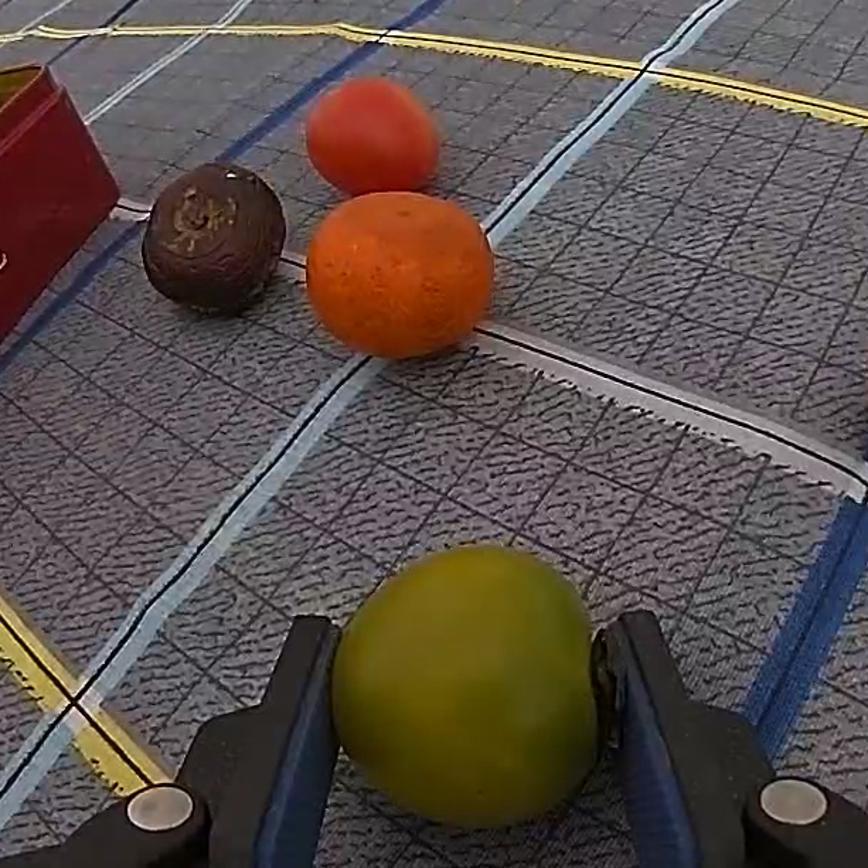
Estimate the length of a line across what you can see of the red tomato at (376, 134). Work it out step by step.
True span ≈ 3.4 cm
Edges: (304, 142), (437, 129)
Apparent span = √((437 − 304)² + (142 − 129)²) = 134 px
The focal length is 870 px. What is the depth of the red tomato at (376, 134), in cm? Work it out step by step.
Distance from the camera = focal length × true span ÷ apparent span = 870 × 3.4 ÷ 134 = 22.1 cm
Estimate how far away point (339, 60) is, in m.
0.29
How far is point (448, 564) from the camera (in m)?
0.11
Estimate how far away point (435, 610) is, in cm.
10.4
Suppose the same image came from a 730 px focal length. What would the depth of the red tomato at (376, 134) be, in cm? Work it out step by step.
Distance from the camera = focal length × true span ÷ apparent span = 730 × 3.4 ÷ 134 = 18.5 cm
